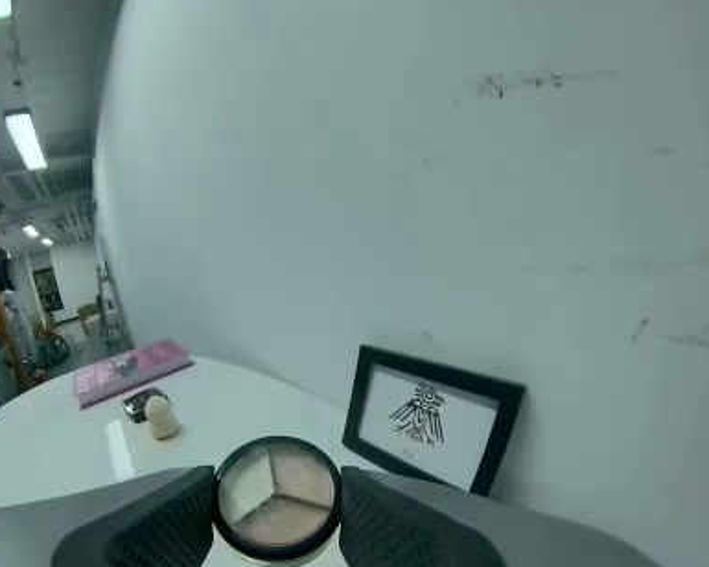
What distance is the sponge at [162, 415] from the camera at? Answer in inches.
10.3 in

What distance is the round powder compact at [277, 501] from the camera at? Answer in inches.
3.2 in

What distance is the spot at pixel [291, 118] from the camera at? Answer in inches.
12.1 in

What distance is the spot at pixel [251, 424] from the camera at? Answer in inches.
12.1 in

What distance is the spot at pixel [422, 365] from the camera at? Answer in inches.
9.7 in

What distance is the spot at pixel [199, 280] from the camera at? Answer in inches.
23.0 in

